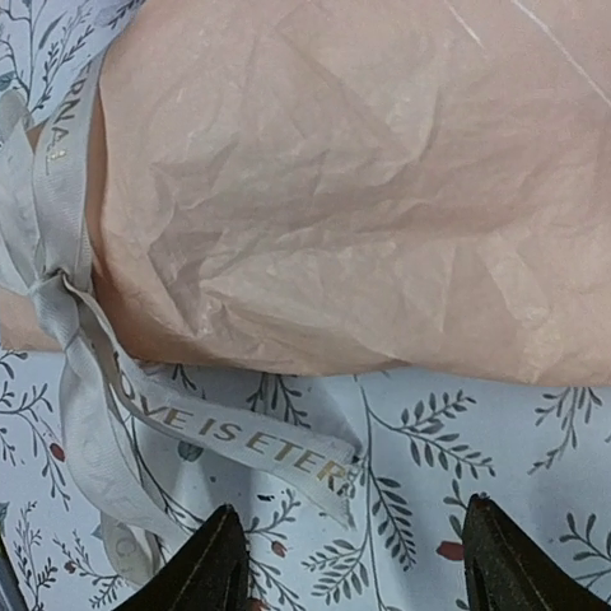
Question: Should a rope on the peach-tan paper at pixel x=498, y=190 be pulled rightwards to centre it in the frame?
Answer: No.

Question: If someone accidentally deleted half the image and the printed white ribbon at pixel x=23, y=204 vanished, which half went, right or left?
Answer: Left.

